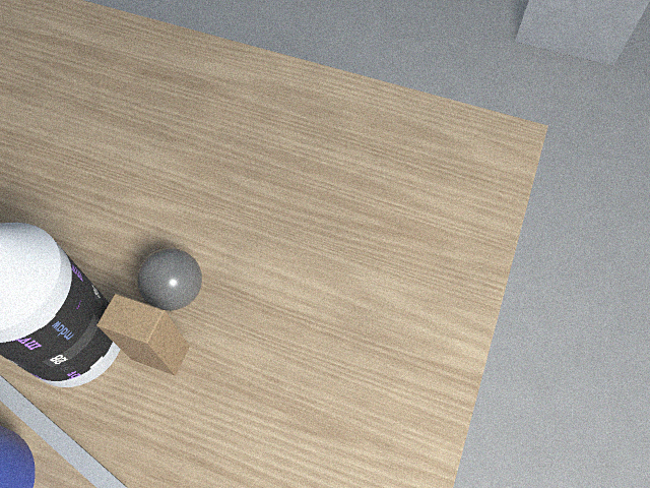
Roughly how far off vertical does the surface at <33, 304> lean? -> 32 degrees
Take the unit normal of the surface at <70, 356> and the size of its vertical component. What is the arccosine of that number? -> 90 degrees
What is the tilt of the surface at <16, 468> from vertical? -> 1 degree
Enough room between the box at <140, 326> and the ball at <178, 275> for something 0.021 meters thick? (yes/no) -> no
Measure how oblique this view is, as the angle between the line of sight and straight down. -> 29 degrees
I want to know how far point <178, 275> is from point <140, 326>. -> 0.054 meters
